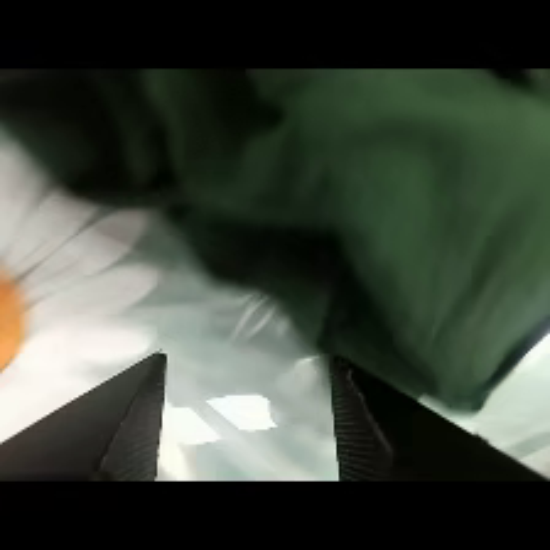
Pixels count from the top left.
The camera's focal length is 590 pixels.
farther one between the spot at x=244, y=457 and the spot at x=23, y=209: the spot at x=244, y=457
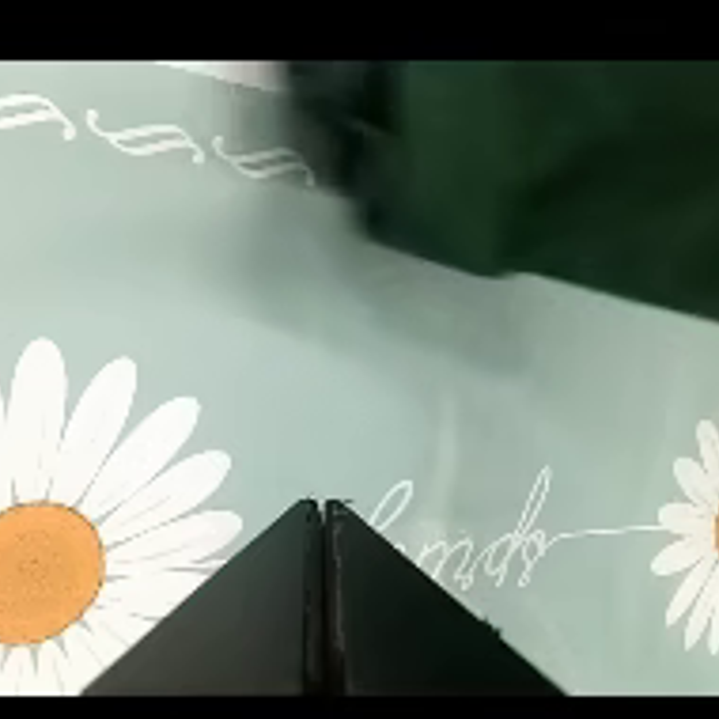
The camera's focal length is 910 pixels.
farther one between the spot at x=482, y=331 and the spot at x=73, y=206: the spot at x=482, y=331
